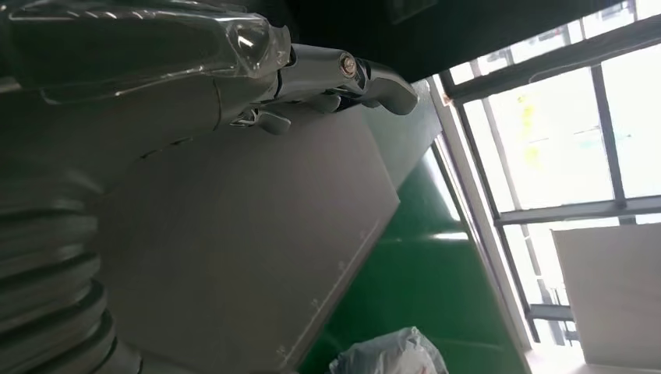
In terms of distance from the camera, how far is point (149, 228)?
0.187 m

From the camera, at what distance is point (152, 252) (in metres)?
0.186

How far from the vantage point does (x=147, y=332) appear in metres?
0.174

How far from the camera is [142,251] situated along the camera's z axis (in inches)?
7.14

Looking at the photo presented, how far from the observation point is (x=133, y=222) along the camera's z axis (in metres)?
0.181

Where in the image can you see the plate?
(235, 234)

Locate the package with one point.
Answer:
(382,354)

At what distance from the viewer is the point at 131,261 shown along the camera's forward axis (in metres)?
0.176

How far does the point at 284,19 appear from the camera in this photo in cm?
30.3
